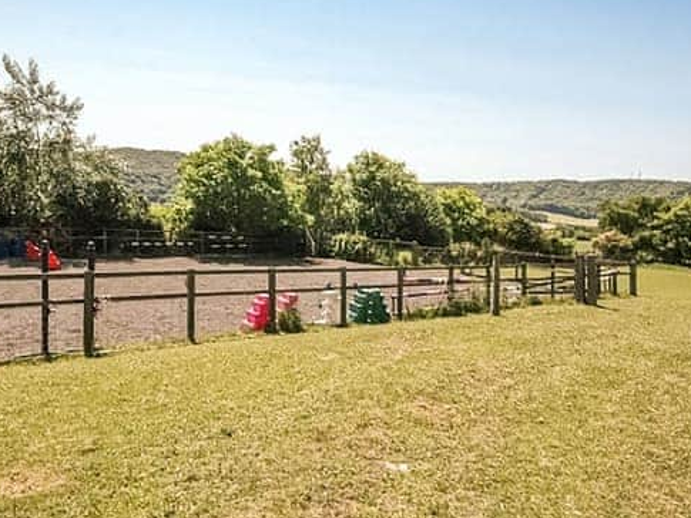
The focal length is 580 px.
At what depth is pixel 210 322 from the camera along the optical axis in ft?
38.6

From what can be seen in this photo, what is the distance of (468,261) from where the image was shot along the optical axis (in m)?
33.0

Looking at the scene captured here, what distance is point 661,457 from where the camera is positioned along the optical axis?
16.9ft

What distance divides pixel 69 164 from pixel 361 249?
16.7 metres

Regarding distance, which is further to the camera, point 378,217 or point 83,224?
point 378,217

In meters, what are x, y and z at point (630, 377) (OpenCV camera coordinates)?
(3.76, 1.56, 7.74)

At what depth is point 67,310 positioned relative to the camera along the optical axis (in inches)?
510

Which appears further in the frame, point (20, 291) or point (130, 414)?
point (20, 291)

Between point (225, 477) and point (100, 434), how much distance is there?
136 centimetres

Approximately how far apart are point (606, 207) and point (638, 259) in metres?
10.9

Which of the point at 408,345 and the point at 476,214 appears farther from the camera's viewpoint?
the point at 476,214

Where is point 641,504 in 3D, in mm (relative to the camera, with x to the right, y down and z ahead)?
(2156, 1784, 4314)

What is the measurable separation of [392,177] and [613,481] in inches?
1524

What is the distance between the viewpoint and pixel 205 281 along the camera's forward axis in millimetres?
19676

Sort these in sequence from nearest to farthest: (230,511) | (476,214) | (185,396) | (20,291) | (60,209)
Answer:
(230,511) < (185,396) < (20,291) < (60,209) < (476,214)

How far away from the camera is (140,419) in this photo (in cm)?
543

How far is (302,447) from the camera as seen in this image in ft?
16.3

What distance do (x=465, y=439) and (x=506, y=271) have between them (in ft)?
88.2

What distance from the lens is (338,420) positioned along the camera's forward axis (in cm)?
561

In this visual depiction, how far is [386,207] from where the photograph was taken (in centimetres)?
4142

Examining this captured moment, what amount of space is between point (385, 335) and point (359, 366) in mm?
2372

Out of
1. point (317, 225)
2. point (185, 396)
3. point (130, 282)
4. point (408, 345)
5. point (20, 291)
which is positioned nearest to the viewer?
point (185, 396)

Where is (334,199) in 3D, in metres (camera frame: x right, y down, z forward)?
(-0.75, -3.93, 38.23)
